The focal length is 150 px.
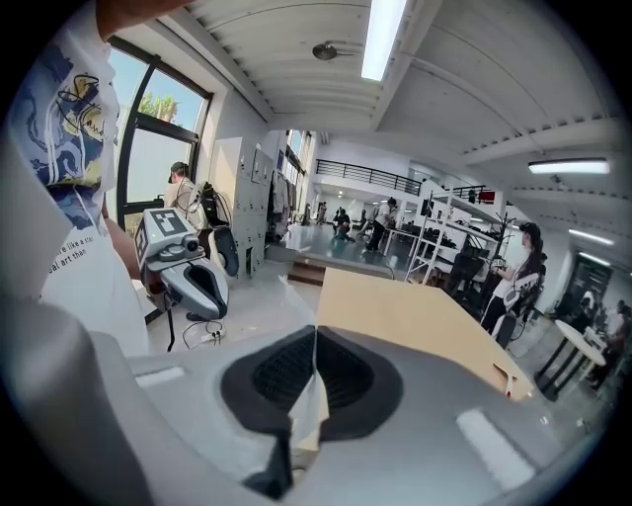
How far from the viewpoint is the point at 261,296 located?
70.73 inches

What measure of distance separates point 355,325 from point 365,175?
535.9 cm

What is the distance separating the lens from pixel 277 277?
236.0 centimetres

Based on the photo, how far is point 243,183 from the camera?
1.54m

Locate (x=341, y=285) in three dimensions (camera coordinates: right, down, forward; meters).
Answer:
(0.144, 0.205, 0.878)

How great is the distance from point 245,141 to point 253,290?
1.83 metres

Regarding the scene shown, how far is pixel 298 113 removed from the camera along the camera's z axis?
2.11m

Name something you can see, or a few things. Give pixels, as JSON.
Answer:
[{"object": "tall window", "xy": [159, 159]}]

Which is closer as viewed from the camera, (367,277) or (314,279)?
(367,277)

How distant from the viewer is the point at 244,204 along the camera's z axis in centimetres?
166.5

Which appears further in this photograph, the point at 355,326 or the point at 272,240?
the point at 272,240

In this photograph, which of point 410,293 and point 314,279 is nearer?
point 410,293

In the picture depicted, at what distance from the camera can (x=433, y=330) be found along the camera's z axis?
0.55m

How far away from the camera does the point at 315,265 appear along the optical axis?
2.69m

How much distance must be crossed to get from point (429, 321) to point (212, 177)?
7.574ft

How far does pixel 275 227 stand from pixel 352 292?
2.82m

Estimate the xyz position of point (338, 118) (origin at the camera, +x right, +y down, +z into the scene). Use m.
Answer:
(0.359, -2.293, 2.049)

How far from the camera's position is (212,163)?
1.38 meters
